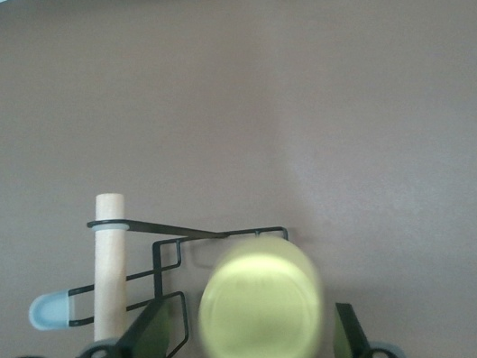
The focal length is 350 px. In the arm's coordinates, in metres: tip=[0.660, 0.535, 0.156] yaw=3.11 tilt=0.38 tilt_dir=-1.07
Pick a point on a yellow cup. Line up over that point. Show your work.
Yellow cup: pixel (259, 314)
Spot straight below the gripper: (253, 315)
Gap right in the picture ≈ 0.004 m
Gap up in the picture ≈ 0.001 m
Picture right, in the arm's axes = (cos(yaw), sin(yaw)) = (cos(3.11), sin(3.11)) = (-1.000, 0.032)
Picture up, in the arm's axes = (-sin(yaw), cos(yaw)) = (-0.032, -1.000)
Move = gap right × picture right + gap up × picture up = 0.004 × (-1.000, 0.032) + 0.001 × (-0.032, -1.000) = (-0.004, -0.001) m
New position = tip + move = (0.660, 0.535) + (-0.004, -0.001) = (0.656, 0.534) m
Length of the move = √((-0.004)² + (-0.001)²) = 0.004 m
Lined up to begin with (within 0.02 m)? 0.004 < 0.02, so yes
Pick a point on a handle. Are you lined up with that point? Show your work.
Handle: pixel (108, 259)
Spot straight below the gripper: (253, 315)
Gap right in the picture ≈ -0.064 m
Gap up in the picture ≈ 0.027 m
Picture right, in the arm's axes = (cos(yaw), sin(yaw)) = (cos(3.11), sin(3.11)) = (-1.000, 0.032)
Picture up, in the arm's axes = (-sin(yaw), cos(yaw)) = (-0.032, -1.000)
Move = gap right × picture right + gap up × picture up = -0.064 × (-1.000, 0.032) + 0.027 × (-0.032, -1.000) = (0.063, -0.029) m
New position = tip + move = (0.660, 0.535) + (0.063, -0.029) = (0.723, 0.506) m
Length of the move = √(0.063² + (-0.029)²) = 0.069 m
Lined up (within 0.02 m)? 0.069 ≥ 0.02, so no
